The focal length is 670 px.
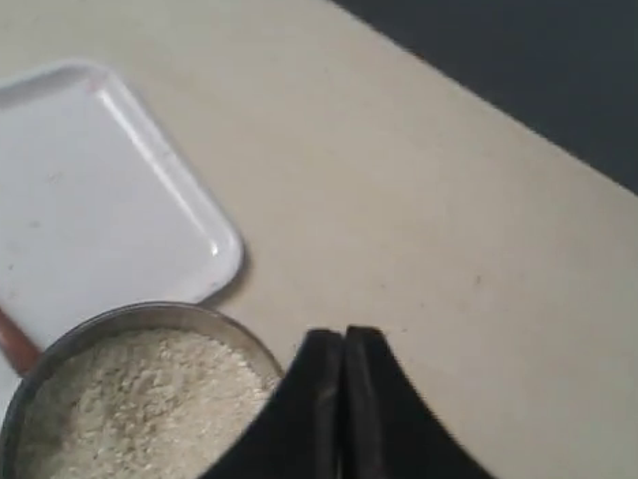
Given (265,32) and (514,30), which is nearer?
(265,32)

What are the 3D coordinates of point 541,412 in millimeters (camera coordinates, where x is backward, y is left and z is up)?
(-478, -157, -121)

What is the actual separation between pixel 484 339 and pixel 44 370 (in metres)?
0.297

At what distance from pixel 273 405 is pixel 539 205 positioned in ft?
1.706

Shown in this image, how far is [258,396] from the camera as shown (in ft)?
1.218

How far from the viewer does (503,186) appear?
1.860 ft

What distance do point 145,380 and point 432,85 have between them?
369 millimetres

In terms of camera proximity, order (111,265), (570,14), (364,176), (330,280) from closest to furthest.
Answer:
1. (111,265)
2. (330,280)
3. (364,176)
4. (570,14)

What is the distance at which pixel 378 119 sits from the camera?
0.557 metres

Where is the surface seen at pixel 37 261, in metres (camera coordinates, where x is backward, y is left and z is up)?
(-0.412, 0.167, -0.012)

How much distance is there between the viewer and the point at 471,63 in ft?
2.467

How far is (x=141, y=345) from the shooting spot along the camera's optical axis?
0.366 meters

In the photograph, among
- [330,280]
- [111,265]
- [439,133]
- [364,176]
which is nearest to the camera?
[111,265]

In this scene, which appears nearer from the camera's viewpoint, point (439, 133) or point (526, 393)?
point (526, 393)

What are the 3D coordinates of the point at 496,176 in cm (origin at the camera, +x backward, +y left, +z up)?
(-57.0, -15.3, 5.4)

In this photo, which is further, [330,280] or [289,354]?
[330,280]

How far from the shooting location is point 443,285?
500mm

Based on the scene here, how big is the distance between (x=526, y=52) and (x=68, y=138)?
487 mm

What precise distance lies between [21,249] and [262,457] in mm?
376

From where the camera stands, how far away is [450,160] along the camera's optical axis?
0.560 metres

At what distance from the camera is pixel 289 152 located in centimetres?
51.1

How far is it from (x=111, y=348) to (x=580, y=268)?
0.379 m

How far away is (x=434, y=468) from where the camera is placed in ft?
0.249
